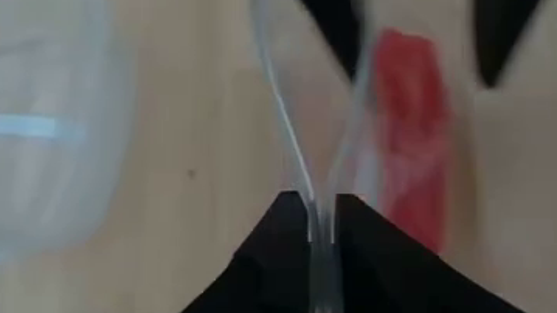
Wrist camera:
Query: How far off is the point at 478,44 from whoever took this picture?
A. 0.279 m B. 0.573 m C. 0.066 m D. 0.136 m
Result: D
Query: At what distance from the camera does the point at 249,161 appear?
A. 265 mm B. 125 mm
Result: A
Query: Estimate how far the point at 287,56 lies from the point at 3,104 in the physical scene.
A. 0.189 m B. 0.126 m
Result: A
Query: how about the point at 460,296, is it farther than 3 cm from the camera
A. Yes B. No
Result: A
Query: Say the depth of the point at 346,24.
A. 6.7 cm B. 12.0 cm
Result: B
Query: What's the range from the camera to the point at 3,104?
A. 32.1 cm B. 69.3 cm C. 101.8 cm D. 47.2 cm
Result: A
